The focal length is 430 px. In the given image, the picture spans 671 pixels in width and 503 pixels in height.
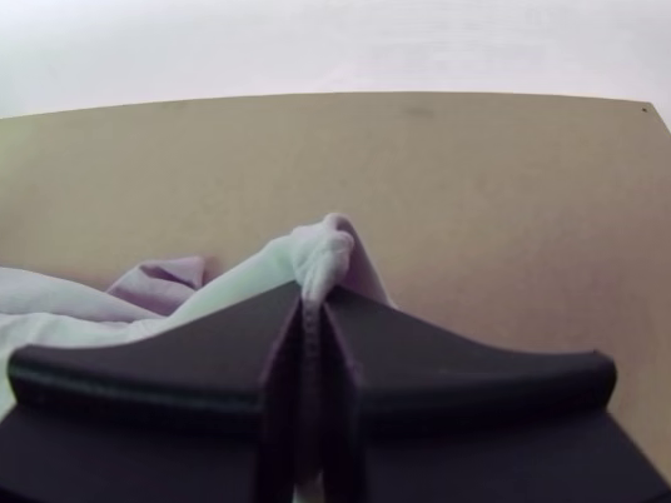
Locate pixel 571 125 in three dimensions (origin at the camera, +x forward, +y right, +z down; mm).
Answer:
(400, 257, -125)

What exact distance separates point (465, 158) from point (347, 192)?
4.68 inches

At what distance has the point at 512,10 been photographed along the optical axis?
0.39 m

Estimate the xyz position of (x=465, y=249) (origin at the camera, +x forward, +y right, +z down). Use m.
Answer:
(0.333, 0.103, 0.001)

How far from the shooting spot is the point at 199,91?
522 millimetres

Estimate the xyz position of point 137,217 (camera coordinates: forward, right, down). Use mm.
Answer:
(391, -194, -29)

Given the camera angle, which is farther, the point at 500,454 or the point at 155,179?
the point at 155,179

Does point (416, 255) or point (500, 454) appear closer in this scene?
point (500, 454)

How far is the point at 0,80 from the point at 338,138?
23.53 inches

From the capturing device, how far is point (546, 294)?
0.984 feet

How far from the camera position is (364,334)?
6.6 cm

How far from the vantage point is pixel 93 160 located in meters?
0.45

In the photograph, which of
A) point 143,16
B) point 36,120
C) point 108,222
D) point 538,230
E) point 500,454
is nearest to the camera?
point 500,454

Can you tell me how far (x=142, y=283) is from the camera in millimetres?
304

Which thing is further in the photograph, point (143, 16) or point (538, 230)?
point (143, 16)

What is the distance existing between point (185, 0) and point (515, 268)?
451 millimetres

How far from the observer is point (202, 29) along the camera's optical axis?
0.45 metres

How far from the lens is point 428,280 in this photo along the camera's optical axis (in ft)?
1.05

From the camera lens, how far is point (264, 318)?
0.07 metres

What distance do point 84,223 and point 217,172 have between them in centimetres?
15.4

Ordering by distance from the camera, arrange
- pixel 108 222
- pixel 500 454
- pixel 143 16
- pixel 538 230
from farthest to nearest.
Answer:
pixel 143 16
pixel 108 222
pixel 538 230
pixel 500 454

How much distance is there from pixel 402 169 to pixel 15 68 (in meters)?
0.62

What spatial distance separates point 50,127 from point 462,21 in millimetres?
585
